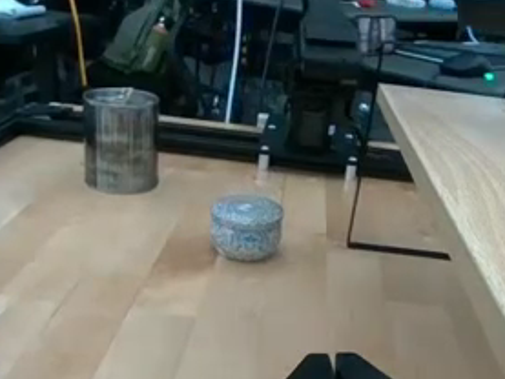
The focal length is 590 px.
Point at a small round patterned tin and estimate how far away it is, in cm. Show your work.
Location: (245, 214)
Edges: (212, 228), (281, 228)
Apparent span = 281 - 212 = 69 px
Physical span ≈ 5.8 cm
Depth = focal length * physical span / apparent span = 590 * 5.8 / 69 = 49.6 cm
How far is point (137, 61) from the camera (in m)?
2.714
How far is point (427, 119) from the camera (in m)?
0.392
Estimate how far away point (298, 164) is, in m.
0.734
